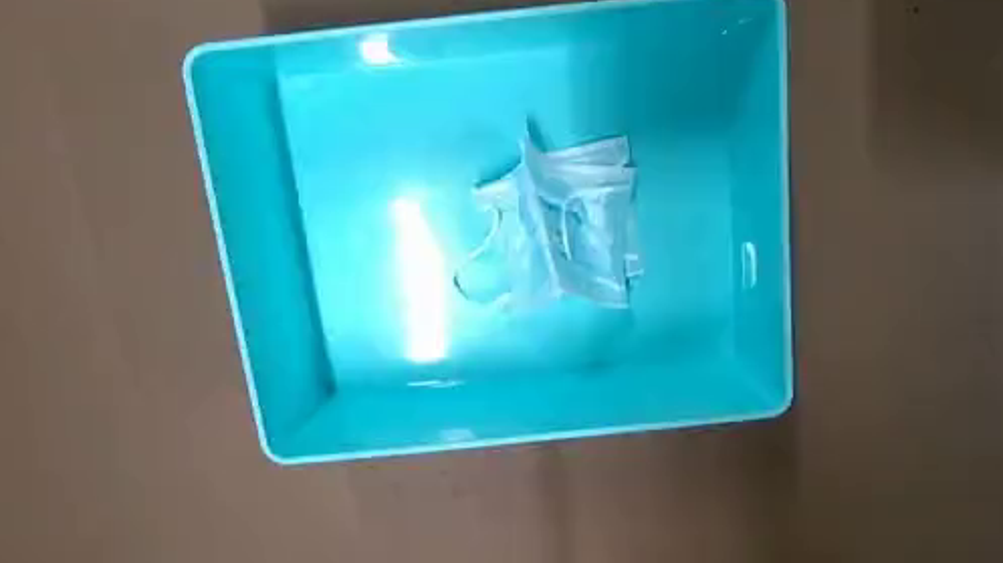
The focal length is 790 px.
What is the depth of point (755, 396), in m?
0.494
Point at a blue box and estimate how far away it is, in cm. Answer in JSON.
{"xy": [350, 140], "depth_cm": 52.2}
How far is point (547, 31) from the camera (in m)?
0.465
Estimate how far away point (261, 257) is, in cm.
49.0
